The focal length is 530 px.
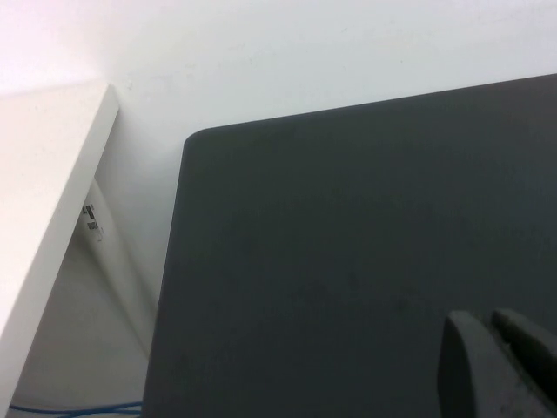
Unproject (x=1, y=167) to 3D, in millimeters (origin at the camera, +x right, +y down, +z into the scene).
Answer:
(-258, -43, 494)

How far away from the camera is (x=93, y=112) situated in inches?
21.40

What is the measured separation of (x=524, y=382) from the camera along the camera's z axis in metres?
0.084

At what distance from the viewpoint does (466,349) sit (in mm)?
97

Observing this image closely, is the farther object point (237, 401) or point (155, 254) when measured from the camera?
point (155, 254)

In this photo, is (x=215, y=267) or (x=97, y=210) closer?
(x=215, y=267)

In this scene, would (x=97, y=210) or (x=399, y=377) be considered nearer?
(x=399, y=377)

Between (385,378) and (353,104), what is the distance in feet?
1.117

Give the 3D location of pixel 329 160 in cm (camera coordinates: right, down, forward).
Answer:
(5.0, -5.5, 54.1)

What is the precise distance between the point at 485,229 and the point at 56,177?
14.75 inches

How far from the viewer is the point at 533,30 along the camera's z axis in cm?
56.0

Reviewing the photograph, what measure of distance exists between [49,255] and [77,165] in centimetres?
10.2

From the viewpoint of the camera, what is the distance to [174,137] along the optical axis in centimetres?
61.6

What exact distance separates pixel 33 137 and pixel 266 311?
0.988ft

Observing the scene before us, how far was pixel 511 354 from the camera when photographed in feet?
0.306

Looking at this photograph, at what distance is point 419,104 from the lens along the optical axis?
590 mm

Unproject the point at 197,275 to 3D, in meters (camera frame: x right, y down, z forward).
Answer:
(-0.070, 0.052, 0.444)

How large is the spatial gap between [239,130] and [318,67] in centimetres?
11.3

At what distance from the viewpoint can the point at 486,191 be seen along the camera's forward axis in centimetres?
47.8

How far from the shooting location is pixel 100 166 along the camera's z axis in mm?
636

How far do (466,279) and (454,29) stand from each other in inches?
11.09
